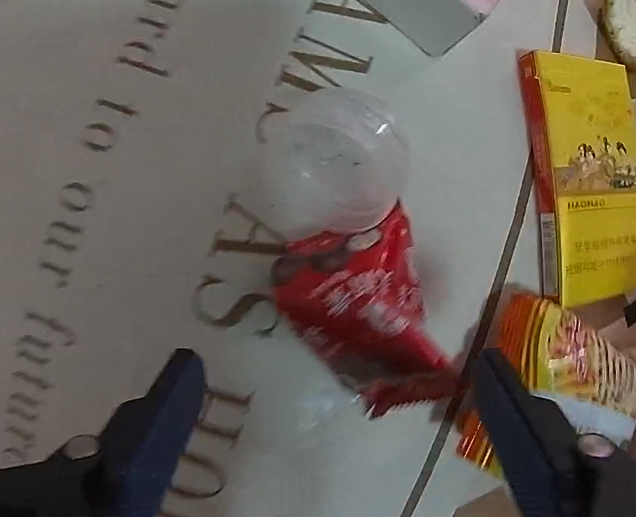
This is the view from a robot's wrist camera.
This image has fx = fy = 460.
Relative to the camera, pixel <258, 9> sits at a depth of 6 inches.
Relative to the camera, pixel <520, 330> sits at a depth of 6 inches.
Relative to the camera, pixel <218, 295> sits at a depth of 6 inches.
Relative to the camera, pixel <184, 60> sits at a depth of 5 inches.
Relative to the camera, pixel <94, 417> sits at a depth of 5 inches.
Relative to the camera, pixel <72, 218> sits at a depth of 5 inches.
